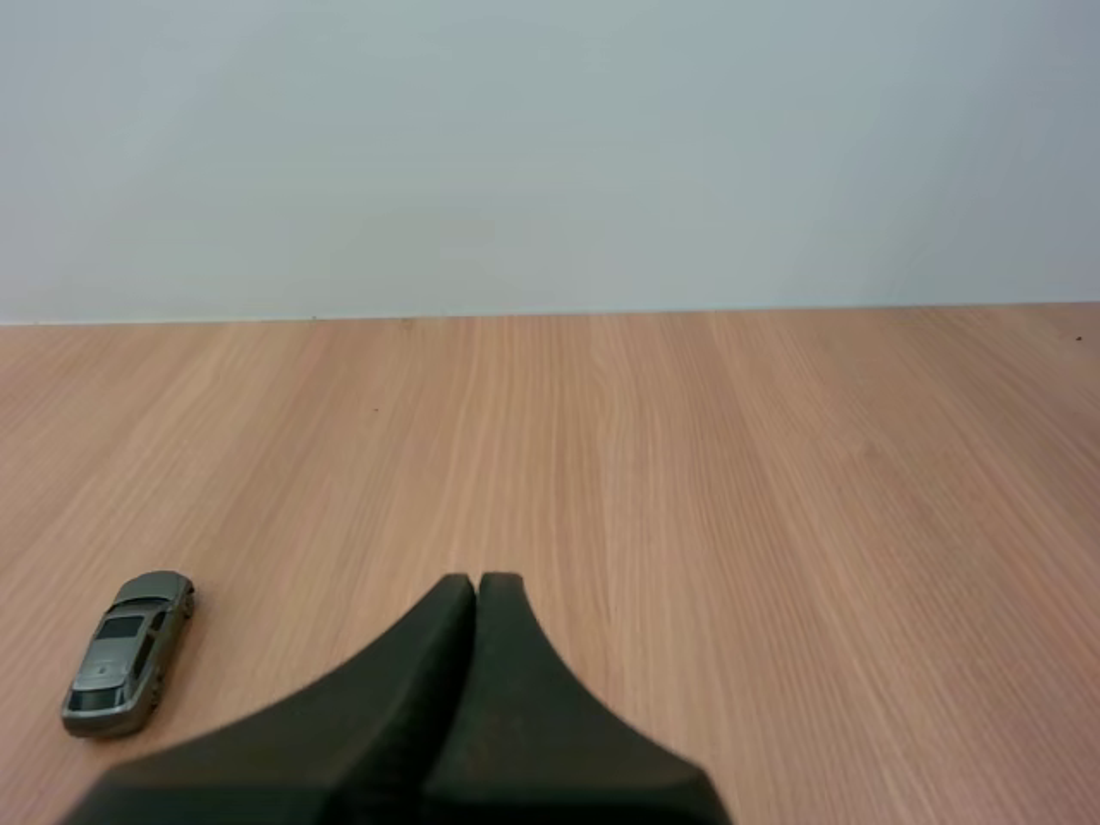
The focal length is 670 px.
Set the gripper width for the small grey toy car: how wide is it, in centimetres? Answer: About 2.7 centimeters across.
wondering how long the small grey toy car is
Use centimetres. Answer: It measures roughly 6.5 centimeters.
